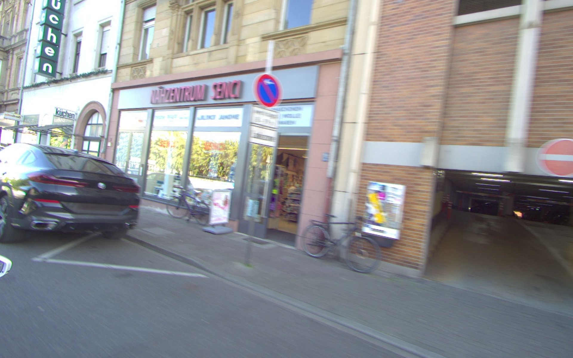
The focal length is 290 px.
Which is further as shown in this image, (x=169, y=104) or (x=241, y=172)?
(x=169, y=104)

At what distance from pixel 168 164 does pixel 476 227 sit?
1185 cm

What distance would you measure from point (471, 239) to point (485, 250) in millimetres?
1298

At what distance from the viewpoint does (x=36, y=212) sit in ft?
14.7

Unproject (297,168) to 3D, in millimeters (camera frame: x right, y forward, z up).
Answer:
(601, 17317, 1035)

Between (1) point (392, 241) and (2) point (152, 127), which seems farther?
(2) point (152, 127)

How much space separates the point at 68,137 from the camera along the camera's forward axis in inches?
655

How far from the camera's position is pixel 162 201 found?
10187 millimetres

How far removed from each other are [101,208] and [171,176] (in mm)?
5667

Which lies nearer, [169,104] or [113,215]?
[113,215]

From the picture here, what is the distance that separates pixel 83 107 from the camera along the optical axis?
554 inches

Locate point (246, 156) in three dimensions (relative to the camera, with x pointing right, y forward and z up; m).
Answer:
(-1.17, 8.25, 0.82)

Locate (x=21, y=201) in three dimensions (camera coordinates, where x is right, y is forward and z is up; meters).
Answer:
(-3.99, 4.42, -0.21)

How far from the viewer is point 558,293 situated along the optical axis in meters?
5.63

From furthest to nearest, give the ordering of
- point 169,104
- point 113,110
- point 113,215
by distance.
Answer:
point 113,110 → point 169,104 → point 113,215

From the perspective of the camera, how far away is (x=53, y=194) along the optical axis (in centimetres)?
455

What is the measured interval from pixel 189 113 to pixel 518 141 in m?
8.74

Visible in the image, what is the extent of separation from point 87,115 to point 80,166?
9426mm

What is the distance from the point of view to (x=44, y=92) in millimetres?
17004

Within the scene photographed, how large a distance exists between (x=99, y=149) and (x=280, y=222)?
29.4ft

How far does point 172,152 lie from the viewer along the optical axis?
34.7 ft

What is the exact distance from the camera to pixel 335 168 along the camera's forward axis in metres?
6.77

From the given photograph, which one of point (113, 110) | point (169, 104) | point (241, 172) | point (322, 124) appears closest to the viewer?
point (322, 124)
